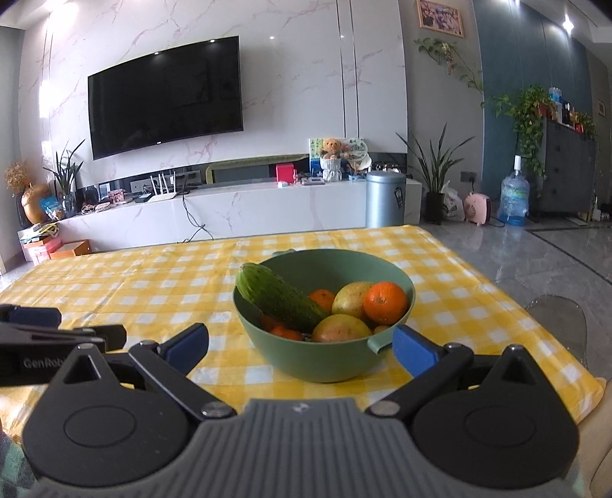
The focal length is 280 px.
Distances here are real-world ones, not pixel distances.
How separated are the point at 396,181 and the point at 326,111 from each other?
74.9cm

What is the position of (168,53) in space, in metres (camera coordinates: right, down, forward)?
(-0.915, -1.408, 1.448)

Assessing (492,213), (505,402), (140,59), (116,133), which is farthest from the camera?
(492,213)

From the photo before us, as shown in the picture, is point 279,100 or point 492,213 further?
point 492,213

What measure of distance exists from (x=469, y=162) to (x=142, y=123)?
8.532 feet

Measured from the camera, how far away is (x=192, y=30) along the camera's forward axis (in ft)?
4.781

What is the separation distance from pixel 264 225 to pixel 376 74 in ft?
4.522

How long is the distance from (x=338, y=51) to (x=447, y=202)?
1.378 meters

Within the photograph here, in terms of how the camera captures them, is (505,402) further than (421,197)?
No

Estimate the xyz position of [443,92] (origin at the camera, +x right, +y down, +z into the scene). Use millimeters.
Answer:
(1134, -1325, 1808)

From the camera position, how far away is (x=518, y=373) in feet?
0.214

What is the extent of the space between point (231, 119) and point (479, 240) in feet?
6.064

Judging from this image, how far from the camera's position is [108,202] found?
74.29 inches

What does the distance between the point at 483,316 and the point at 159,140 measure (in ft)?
6.788

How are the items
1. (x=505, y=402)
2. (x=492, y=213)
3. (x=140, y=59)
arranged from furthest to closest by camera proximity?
(x=492, y=213)
(x=140, y=59)
(x=505, y=402)

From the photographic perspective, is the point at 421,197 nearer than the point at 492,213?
Yes

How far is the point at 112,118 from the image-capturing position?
5.191 feet

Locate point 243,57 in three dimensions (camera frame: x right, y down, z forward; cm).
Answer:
(-40.2, -138.9, 160.6)

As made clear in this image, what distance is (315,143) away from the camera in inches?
75.11

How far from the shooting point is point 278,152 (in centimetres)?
193.7

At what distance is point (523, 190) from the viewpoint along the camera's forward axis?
1.770 m

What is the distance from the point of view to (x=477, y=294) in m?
0.403

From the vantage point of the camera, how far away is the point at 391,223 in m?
1.676
